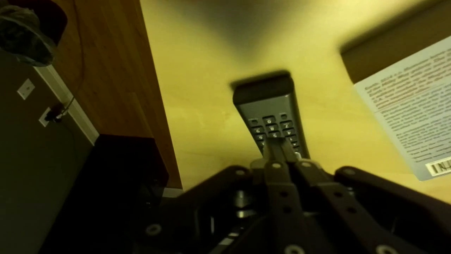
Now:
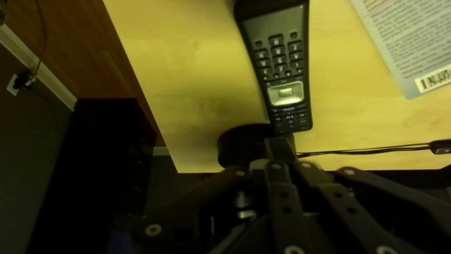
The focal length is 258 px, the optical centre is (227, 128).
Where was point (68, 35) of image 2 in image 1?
[102, 77]
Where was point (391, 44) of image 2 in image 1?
[401, 134]
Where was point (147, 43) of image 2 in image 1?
[186, 111]
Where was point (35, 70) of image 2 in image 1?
[67, 105]
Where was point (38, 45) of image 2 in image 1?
[75, 84]
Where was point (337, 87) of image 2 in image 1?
[352, 160]
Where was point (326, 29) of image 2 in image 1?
[342, 113]
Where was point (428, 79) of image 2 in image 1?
[438, 165]
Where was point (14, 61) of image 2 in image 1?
[51, 96]
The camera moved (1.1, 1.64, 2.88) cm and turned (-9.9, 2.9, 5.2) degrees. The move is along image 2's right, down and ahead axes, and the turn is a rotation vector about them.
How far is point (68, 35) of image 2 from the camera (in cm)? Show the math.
In image 1: (102, 77)
Lens distortion: small
Without the rotation = (102, 77) rotated by (9.9, -2.9, -5.2) degrees = (72, 40)
Disparity in y = 40 - 35 = 5 px, too small to triangulate
Estimated depth ~ 150.5 cm
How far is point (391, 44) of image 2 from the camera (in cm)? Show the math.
In image 1: (401, 134)
Lens distortion: small
Without the rotation = (401, 134) rotated by (9.9, -2.9, -5.2) degrees = (383, 75)
Disparity in y = 75 - 44 = 31 px
Pixels from centre = 75 - 128 = -53 px
Depth = (focal length * move down - pixels from centre * move ahead) / disparity = (258 * 1.64 - (-53) * 2.88) / 31 = (423.12 - (-152.64)) / 31 = 575.76 / 31 = 18.6 cm
